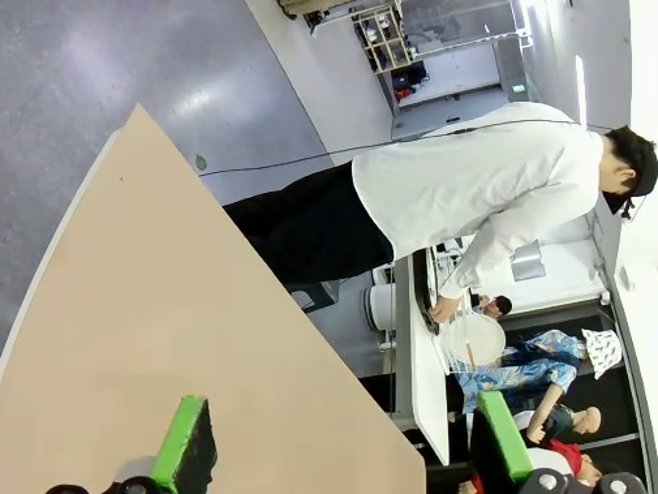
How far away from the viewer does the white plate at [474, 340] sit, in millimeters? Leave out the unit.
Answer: 1940
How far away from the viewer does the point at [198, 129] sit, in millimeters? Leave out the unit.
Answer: 2006
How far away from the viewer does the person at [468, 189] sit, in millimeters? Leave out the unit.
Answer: 1104
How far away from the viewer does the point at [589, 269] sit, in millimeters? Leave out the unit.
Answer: 5068
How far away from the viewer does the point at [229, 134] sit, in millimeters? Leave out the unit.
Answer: 2264
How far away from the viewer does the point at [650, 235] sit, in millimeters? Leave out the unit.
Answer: 4108
